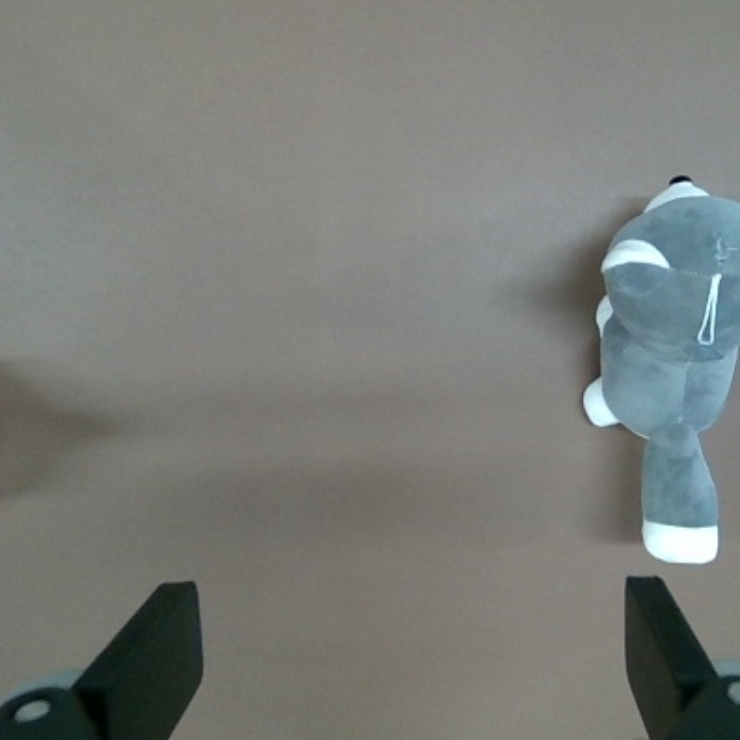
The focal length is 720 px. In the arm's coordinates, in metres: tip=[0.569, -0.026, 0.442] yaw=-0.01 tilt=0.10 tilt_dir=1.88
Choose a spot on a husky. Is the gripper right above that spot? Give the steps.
Husky: at (690, 353)
Spot straight below the gripper: (460, 384)
Gap right in the picture ≈ 0.158 m
Gap up in the picture ≈ 0.033 m
Picture right, in the arm's axes = (cos(yaw), sin(yaw)) = (cos(-0.01), sin(-0.01)) = (1.000, -0.010)
Picture up, in the arm's axes = (-sin(yaw), cos(yaw)) = (0.010, 1.000)
Move = gap right × picture right + gap up × picture up = 0.158 × (1.000, -0.010) + 0.033 × (0.010, 1.000) = (0.158, 0.031) m
Goal = tip + move = (0.569, -0.026) + (0.158, 0.031) = (0.727, 0.005) m
Distance to move = √(0.158² + 0.031²) = 0.161 m
Lined up (within 0.02 m)? 0.161 ≥ 0.02, so no
